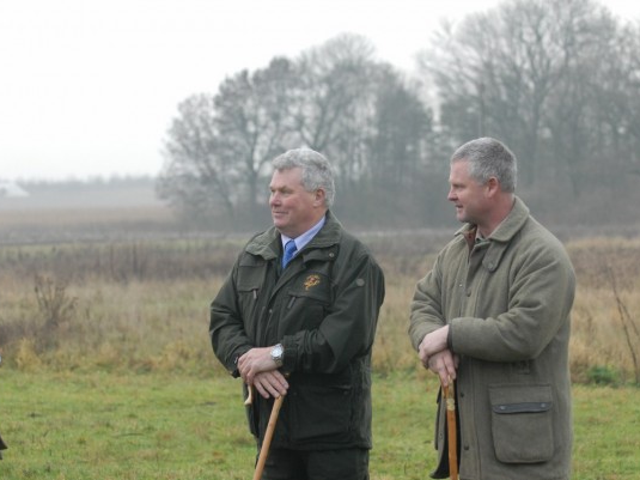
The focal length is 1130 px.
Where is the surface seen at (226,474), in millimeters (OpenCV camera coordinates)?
(-660, 1659, 7979)

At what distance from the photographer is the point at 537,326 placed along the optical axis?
447 centimetres

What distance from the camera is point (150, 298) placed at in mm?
19026

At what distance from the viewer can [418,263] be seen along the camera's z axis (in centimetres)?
2573

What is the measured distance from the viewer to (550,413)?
4.52 m

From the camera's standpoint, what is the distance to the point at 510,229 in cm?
470

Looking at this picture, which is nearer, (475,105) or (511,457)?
(511,457)

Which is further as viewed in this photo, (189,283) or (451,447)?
(189,283)

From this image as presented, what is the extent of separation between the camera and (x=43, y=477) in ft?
26.0

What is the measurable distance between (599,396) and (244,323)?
260 inches

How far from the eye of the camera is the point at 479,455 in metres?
4.58

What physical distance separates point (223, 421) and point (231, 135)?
50703 millimetres

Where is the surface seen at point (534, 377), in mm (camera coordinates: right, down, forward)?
(866, 557, 4559)

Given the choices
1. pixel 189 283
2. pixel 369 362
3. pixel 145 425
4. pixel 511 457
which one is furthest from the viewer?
pixel 189 283

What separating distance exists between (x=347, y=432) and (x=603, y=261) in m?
18.9

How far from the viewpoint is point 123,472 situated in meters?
8.00

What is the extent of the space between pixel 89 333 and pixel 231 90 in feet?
151

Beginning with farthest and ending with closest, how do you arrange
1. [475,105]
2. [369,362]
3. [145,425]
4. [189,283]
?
[475,105]
[189,283]
[145,425]
[369,362]

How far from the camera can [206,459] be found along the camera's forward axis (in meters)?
8.60

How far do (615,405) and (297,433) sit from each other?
20.7ft

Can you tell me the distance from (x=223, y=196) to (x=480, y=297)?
55765mm

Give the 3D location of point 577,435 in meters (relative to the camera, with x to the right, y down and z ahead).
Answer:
(2.13, 1.61, 9.33)

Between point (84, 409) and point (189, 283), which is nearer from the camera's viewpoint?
point (84, 409)
